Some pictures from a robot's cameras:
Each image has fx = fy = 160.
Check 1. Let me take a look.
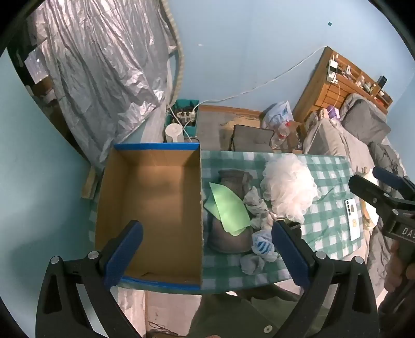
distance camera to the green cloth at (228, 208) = 35.8 centimetres.
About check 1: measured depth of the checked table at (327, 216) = 39.9 centimetres.
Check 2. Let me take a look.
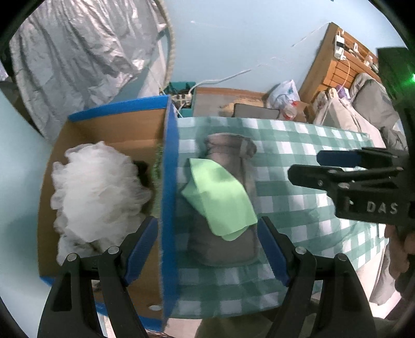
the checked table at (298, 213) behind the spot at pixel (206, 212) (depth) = 4.1 centimetres.
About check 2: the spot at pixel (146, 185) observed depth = 26.4 centimetres.
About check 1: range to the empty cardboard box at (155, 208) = 39.4 centimetres.
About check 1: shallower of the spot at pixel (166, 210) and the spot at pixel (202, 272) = The spot at pixel (202, 272).
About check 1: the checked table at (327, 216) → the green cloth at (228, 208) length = 35.3 centimetres.
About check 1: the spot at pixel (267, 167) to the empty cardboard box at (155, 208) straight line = 30.4 centimetres.
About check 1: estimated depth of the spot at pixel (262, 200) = 36.9 centimetres.
